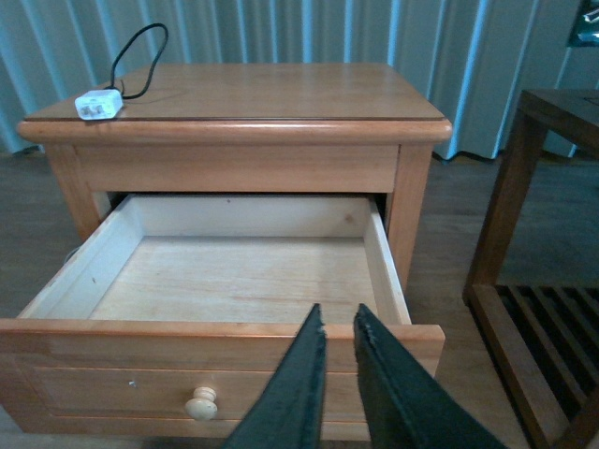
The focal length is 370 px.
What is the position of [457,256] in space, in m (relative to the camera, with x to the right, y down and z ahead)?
(0.418, 0.074, 0.988)

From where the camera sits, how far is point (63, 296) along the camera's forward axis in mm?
374

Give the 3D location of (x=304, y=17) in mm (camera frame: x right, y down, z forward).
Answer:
(16, -739, 1291)

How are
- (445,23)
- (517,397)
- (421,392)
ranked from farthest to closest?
(445,23)
(517,397)
(421,392)

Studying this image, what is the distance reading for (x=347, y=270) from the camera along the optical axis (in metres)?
0.486

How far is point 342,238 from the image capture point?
21.37 inches

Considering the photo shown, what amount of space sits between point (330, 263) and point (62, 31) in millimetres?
1446

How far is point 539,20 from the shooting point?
122.6 cm

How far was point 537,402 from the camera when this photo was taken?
1.886 feet

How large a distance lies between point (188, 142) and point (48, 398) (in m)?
0.275

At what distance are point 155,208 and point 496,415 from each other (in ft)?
2.103

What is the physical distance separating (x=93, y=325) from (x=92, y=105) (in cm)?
24.1

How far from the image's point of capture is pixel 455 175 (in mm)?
1405

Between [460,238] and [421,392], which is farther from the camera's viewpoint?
[460,238]

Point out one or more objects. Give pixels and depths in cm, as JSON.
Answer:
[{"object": "dark wooden slatted rack", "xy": [500, 213], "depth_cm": 71.0}]

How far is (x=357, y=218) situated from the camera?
52.3cm

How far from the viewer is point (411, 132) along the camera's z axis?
39.4 cm

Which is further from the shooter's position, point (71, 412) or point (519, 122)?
point (519, 122)
